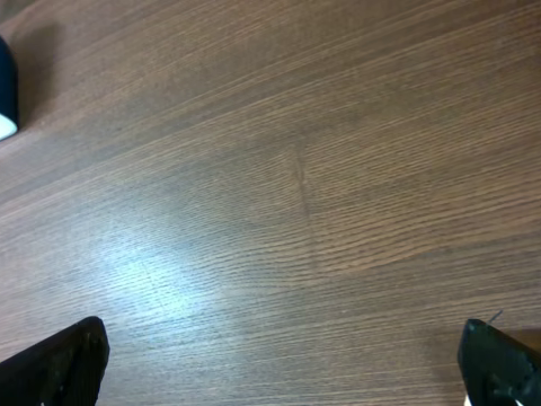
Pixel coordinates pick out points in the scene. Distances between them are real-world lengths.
the point at (296, 315) to the point at (320, 183) dist: 9.2 centimetres
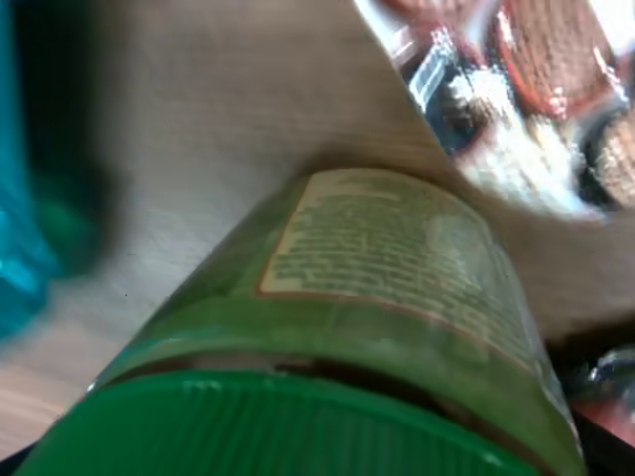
the point at (290, 184) to the point at (340, 126) dist: 1.7 centimetres
